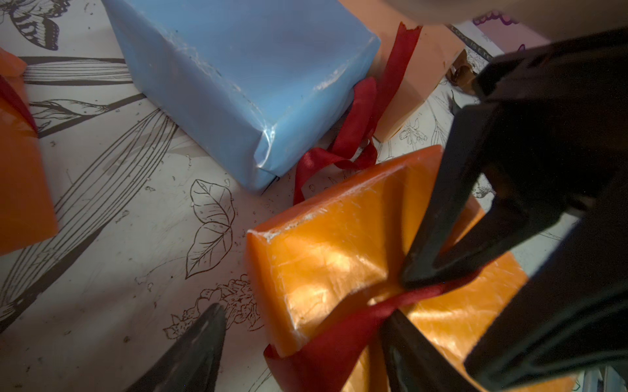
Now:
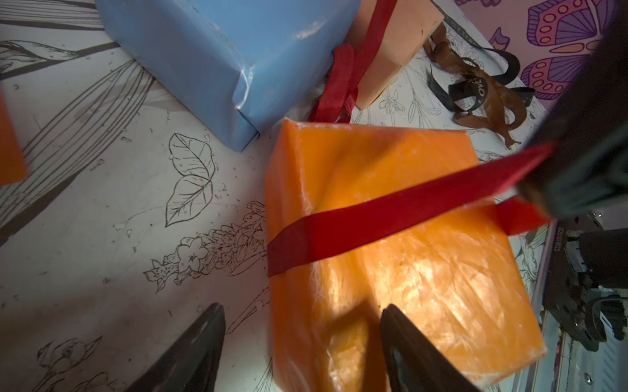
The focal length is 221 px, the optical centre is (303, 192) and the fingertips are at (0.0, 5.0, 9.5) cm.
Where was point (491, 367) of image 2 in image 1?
out of view
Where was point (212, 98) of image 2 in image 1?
[233, 150]
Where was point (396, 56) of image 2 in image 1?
[418, 91]
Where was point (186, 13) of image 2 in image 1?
[210, 78]
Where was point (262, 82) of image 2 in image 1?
[283, 137]
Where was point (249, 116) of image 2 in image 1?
[270, 170]
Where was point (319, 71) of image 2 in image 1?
[340, 110]
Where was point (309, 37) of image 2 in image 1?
[329, 85]
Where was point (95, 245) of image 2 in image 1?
[118, 301]
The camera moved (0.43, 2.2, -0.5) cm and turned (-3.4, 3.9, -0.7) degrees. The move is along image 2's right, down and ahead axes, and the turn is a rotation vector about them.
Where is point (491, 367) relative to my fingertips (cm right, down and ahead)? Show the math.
Same point in image 1: out of view, so can't triangulate
Estimated depth: about 10.3 cm
Right of the camera: about 8.8 cm
Down from the camera: about 7.7 cm
From the fingertips = (right, down, depth) - fingertips = (8.8, 7.7, 10.3) - (0.0, 5.0, 9.5) = (8.8, 2.7, 0.8) cm
If I closed now, would that point be between the fingertips? no
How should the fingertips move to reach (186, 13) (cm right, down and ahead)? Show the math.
Same point in image 1: (210, 78)
Lens distortion: small
Without the rotation = (210, 78) rotated by (3.4, -3.9, 0.7) degrees = (190, 55)
Parallax in y = 55 - 13 = 42 px
Pixels from centre = 55 - 192 = -137 px
Depth = (focal length * move down - pixels from centre * move ahead) / parallax = (221 * 2.2 - (-137) * (-0.5)) / 42 = (486.2 - 68.5) / 42 = 417.7 / 42 = 9.9 cm
Right of the camera: about -5.3 cm
Down from the camera: about -7.6 cm
From the fingertips = (right, down, depth) - fingertips = (-5.3, -7.6, 9.9) - (0.0, 5.0, 9.5) = (-5.3, -12.6, 0.4) cm
If I closed now, would that point be between the fingertips? no
